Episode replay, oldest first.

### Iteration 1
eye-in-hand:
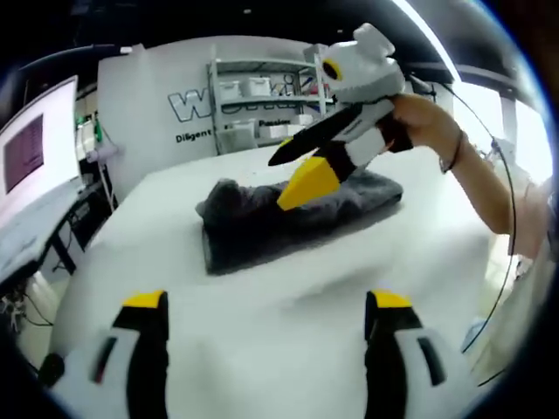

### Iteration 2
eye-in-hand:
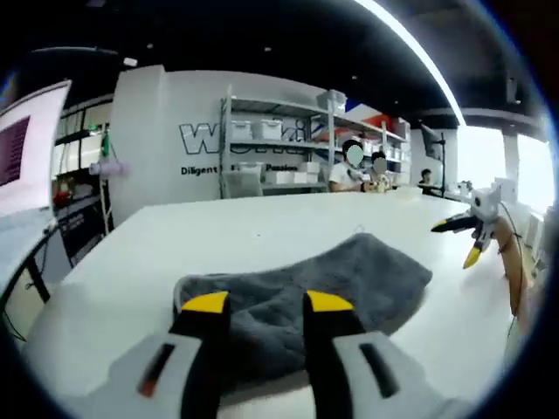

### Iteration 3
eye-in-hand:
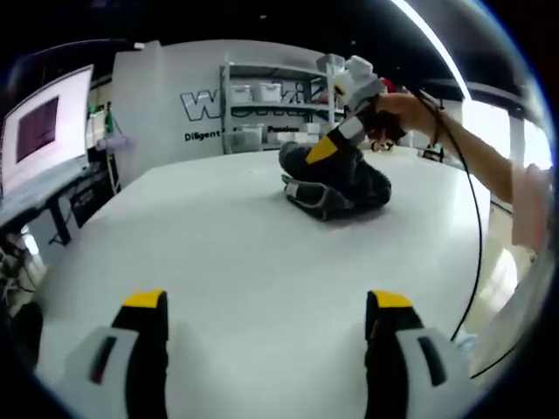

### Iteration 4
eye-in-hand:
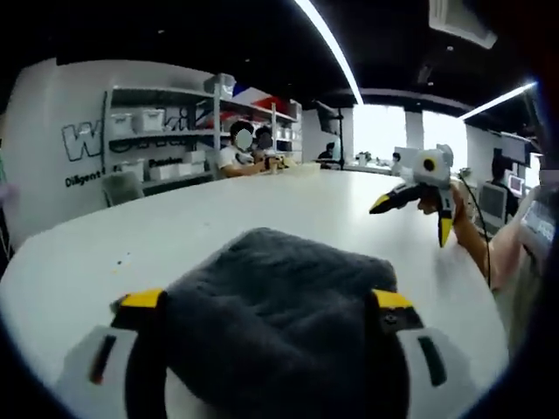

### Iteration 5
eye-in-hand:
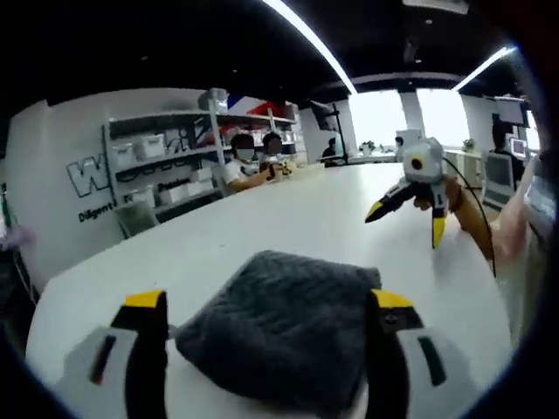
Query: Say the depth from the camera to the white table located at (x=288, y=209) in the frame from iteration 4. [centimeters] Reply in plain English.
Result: The white table located at (x=288, y=209) in the frame from iteration 4 sits about 51.9 centimetres away.
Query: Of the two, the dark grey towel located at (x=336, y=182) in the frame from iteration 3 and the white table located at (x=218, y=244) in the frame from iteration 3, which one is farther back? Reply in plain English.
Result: That would be the dark grey towel.
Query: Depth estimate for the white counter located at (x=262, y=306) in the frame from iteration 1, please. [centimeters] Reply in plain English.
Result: Depth: 15.6 centimetres.
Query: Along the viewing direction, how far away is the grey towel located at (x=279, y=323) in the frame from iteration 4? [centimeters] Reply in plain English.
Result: Around 9.9 centimetres.
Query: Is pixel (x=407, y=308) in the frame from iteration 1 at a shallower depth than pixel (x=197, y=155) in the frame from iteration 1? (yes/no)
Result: yes
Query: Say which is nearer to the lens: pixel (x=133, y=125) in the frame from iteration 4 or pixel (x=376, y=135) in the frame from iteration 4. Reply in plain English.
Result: Pixel (x=133, y=125) in the frame from iteration 4, by the look of it.
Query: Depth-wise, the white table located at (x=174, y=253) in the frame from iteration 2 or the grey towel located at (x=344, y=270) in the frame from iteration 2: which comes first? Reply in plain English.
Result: The grey towel sits closer.
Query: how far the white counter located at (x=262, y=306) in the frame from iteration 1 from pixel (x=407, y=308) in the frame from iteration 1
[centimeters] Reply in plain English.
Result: I get 12.7 centimetres.
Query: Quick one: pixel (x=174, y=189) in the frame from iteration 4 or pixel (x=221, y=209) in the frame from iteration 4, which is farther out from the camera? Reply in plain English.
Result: Pixel (x=174, y=189) in the frame from iteration 4 lies farther out.
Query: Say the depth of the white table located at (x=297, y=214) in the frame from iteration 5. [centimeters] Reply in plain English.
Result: Around 59.2 centimetres.
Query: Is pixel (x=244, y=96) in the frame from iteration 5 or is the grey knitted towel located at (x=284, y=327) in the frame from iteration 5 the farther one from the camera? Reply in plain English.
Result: Pixel (x=244, y=96) in the frame from iteration 5 is farther.
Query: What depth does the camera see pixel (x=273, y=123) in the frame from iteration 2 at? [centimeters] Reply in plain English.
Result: The camera is 201.2 centimetres from pixel (x=273, y=123) in the frame from iteration 2.
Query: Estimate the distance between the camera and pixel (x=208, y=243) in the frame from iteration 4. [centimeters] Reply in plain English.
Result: Roughly 32.2 centimetres from the viewpoint.
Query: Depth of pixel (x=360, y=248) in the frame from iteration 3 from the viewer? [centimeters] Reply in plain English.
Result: Pixel (x=360, y=248) in the frame from iteration 3 sits about 19.8 centimetres away.
